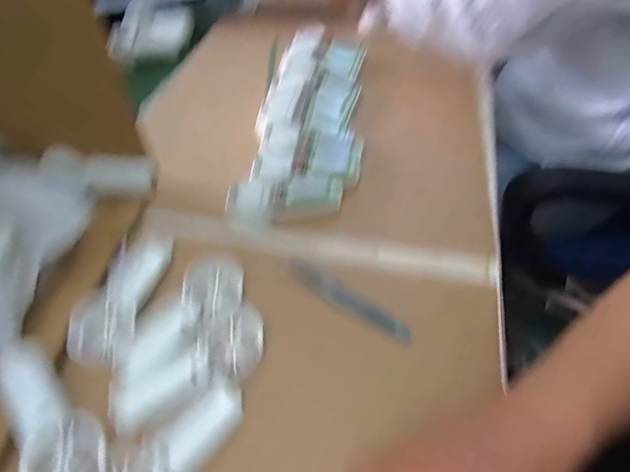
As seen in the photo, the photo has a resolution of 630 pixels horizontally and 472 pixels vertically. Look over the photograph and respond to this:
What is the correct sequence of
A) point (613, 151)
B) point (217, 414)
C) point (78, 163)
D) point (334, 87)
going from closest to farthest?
1. point (217, 414)
2. point (78, 163)
3. point (334, 87)
4. point (613, 151)

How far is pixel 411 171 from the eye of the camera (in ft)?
1.86

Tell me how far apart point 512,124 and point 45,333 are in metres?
0.66

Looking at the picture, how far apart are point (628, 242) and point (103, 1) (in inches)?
37.59

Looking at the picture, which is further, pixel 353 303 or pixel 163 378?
pixel 353 303

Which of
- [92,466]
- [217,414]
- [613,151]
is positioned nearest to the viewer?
[92,466]

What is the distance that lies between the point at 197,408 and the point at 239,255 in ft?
0.42

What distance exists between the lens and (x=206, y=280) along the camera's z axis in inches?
14.42

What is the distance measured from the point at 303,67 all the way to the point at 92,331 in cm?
40.0

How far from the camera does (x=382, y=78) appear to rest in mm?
694

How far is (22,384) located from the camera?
29.4cm

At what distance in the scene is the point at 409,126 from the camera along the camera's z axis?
1.797 ft

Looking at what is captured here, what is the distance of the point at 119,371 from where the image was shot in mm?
320

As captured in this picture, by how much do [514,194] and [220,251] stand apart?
0.42 meters

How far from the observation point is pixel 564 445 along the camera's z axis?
258 millimetres

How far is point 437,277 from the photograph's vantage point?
390 millimetres

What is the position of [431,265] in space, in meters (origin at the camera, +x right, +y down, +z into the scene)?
(0.103, 0.026, 0.398)

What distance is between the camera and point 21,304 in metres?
0.32

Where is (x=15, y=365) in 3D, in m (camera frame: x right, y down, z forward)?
(-0.201, 0.087, 0.300)

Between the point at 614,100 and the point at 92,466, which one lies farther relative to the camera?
the point at 614,100

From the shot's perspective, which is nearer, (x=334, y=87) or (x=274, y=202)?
(x=274, y=202)

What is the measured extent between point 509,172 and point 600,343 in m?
0.47

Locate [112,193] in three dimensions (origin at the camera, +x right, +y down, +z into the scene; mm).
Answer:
(-196, -41, 433)
